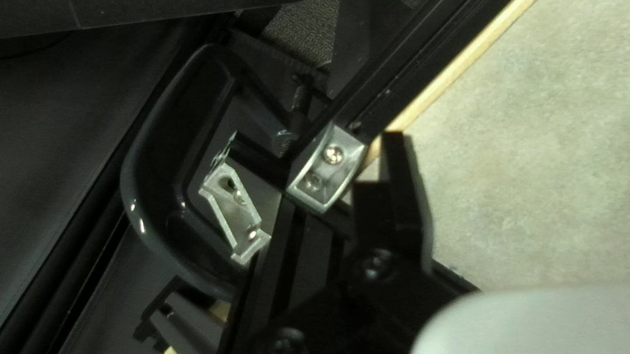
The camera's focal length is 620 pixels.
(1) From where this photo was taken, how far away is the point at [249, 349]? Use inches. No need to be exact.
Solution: about 4 inches
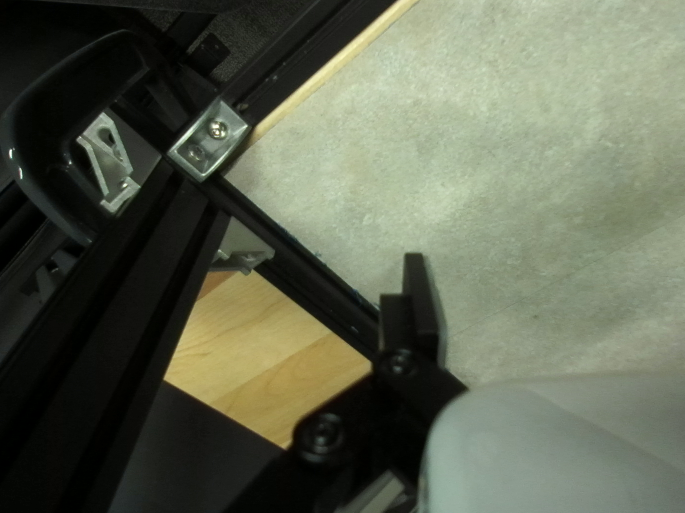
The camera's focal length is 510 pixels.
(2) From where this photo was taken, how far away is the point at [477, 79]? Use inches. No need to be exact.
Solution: about 9 inches
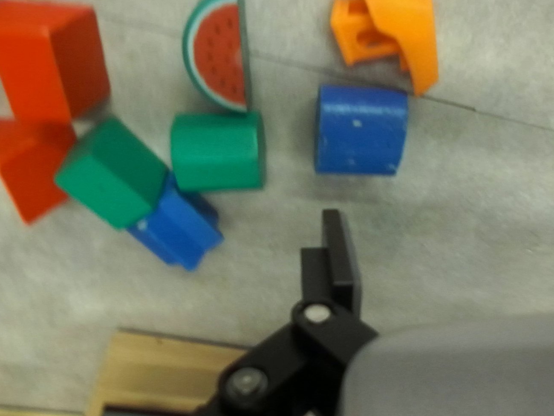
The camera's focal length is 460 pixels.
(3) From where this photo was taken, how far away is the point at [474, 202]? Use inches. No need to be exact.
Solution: about 11 inches
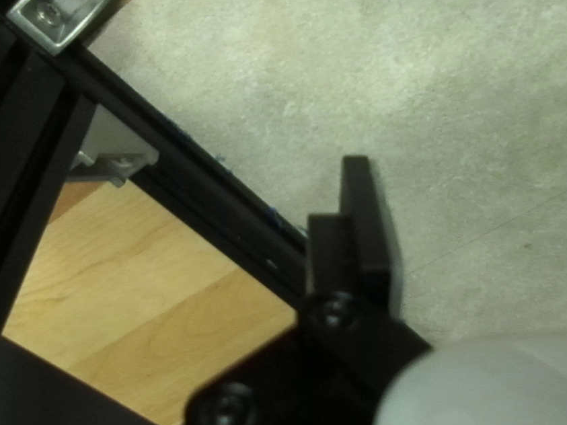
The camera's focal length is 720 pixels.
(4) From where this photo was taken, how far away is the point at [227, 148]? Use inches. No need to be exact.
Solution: about 11 inches
